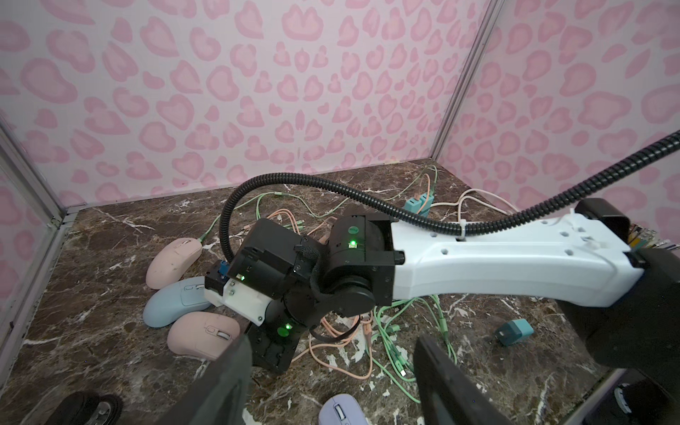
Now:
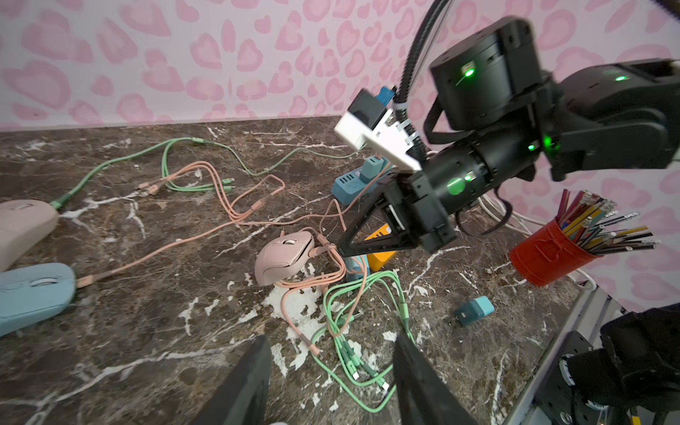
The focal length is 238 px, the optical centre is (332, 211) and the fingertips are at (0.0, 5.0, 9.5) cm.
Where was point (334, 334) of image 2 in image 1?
[384, 339]
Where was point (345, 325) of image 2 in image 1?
[393, 334]
